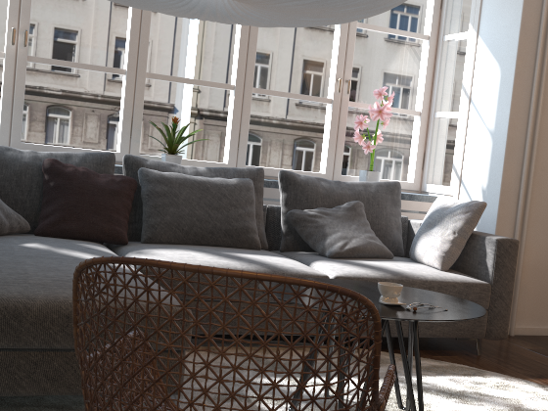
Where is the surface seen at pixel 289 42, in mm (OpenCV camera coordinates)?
(994, -10299, 55227)

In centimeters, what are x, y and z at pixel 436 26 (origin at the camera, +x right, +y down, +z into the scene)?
(114, -125, 605)

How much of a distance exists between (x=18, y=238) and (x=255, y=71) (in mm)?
52017

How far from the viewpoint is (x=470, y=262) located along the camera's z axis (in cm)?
479

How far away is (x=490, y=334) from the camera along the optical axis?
461cm

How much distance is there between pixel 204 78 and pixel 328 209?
2032 inches

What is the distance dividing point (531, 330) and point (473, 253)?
98cm

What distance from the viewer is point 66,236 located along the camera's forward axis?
4.37 meters

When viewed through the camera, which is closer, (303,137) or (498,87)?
(498,87)

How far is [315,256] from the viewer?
15.6 feet

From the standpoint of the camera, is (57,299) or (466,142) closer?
(57,299)

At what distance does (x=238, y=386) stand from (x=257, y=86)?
5260 cm

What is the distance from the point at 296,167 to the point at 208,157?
18.6ft

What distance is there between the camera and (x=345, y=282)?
11.6 ft

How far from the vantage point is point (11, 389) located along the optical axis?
2805 millimetres

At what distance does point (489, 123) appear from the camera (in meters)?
5.40

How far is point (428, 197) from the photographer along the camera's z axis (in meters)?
5.78

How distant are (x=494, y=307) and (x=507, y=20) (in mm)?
1859

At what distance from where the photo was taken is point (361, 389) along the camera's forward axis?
1776mm

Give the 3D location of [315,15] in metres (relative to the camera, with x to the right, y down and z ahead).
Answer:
(0.15, -0.66, 3.03)

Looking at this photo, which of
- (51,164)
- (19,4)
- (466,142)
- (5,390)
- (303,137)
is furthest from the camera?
(303,137)

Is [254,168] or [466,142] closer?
[254,168]

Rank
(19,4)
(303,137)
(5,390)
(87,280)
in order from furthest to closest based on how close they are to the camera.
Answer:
(303,137) → (19,4) → (5,390) → (87,280)
